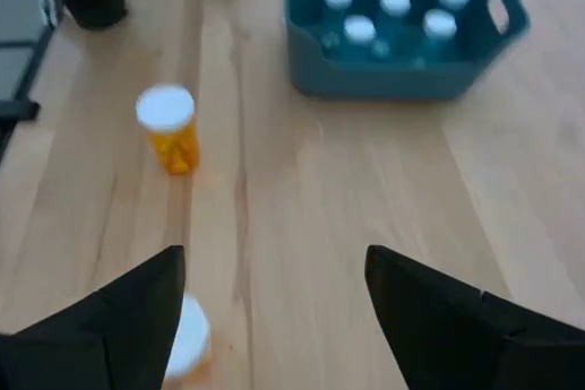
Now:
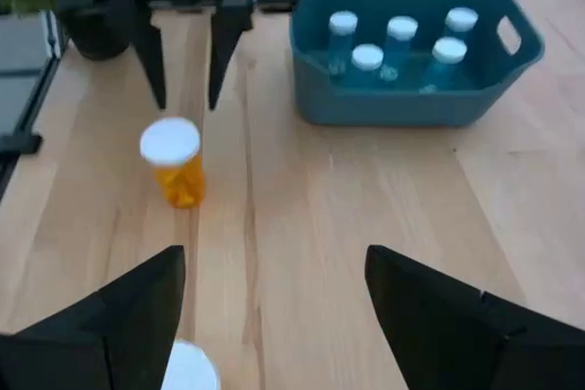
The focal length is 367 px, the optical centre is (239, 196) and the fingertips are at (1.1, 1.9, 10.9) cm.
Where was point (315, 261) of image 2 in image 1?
[303, 231]
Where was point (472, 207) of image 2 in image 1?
[455, 180]
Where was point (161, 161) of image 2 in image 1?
[156, 126]
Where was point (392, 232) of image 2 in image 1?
[378, 205]
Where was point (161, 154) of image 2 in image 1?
[156, 119]
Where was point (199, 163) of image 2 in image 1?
[194, 130]
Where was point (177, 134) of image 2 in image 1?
[172, 99]
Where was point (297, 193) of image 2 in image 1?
[287, 164]
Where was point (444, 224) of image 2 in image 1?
[428, 197]
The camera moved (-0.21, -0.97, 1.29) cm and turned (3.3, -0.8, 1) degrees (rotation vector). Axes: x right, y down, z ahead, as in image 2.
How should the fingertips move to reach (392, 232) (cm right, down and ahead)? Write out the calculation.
Same point in image 1: (378, 205)
Lens distortion: small
Corrected for the turn = (378, 205) rotated by (-3.3, 0.8, -1) degrees = (385, 224)
Disparity in y = 224 - 232 = -8 px, too small to triangulate
Depth ≈ 29.2 cm
Right of the camera = (x - centre x) * depth / focal length = (392 - 239) * 29.2 / 367 = 12.2 cm
Down from the camera = (y - centre y) * depth / focal length = (232 - 196) * 29.2 / 367 = 2.9 cm
From the fingertips = (right, down, depth) - fingertips = (12.2, 2.9, 29.2) - (1.1, 1.9, 10.9) = (11.1, 1.0, 18.3) cm
Between the fingers? no
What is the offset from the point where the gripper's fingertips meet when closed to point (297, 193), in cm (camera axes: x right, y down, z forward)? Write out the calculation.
Same point in image 1: (287, 164)
Lens distortion: small
Corrected for the turn = (287, 164) rotated by (-3.3, 0.8, -1) degrees = (292, 184)
Disparity in y = 184 - 193 = -9 px, too small to triangulate
Depth ≈ 31.8 cm
Right of the camera = (x - centre x) * depth / focal length = (297 - 239) * 31.8 / 367 = 5.0 cm
Down from the camera = (y - centre y) * depth / focal length = (193 - 196) * 31.8 / 367 = -0.3 cm
From the fingertips = (right, down, depth) - fingertips = (5.0, -0.3, 31.8) - (1.1, 1.9, 10.9) = (3.9, -2.2, 20.9) cm
Between the fingers? no
